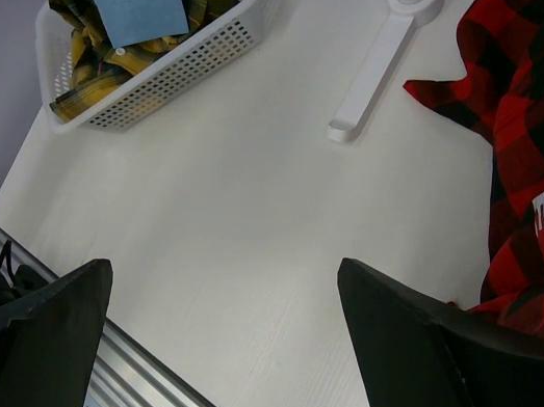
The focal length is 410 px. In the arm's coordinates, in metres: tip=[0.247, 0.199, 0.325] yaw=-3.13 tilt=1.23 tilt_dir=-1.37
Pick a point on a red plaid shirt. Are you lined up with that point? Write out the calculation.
Red plaid shirt: at (515, 134)
Spot straight below the gripper: (371, 312)
Offset right in the picture ≈ 0.138 m
Offset up in the picture ≈ 0.126 m
Picture right, in the arm's axes = (cos(yaw), sin(yaw)) = (cos(-3.13), sin(-3.13)) = (-1.000, -0.012)
Picture up, in the arm's axes = (-sin(yaw), cos(yaw)) = (0.012, -1.000)
Move = offset right · picture right + offset up · picture up = 0.138 · (-1.000, -0.012) + 0.126 · (0.012, -1.000) = (-0.136, -0.128) m
Goal = tip + move = (0.247, 0.199) + (-0.136, -0.128) = (0.111, 0.071) m
Distance to move = √((-0.136)² + (-0.128)²) = 0.187 m
Lined up (within 0.02 m)? 0.187 ≥ 0.02, so no
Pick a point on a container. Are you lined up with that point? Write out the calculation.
Container: at (192, 61)
Spot straight below the gripper: (371, 312)
Offset right in the picture ≈ -0.180 m
Offset up in the picture ≈ 0.326 m
Picture right, in the arm's axes = (cos(yaw), sin(yaw)) = (cos(-3.13), sin(-3.13)) = (-1.000, -0.012)
Picture up, in the arm's axes = (-sin(yaw), cos(yaw)) = (0.012, -1.000)
Move = offset right · picture right + offset up · picture up = -0.180 · (-1.000, -0.012) + 0.326 · (0.012, -1.000) = (0.184, -0.324) m
Goal = tip + move = (0.247, 0.199) + (0.184, -0.324) = (0.431, -0.125) m
Distance to move = √(0.184² + (-0.324)²) = 0.373 m
Lined up (within 0.02 m)? 0.373 ≥ 0.02, so no
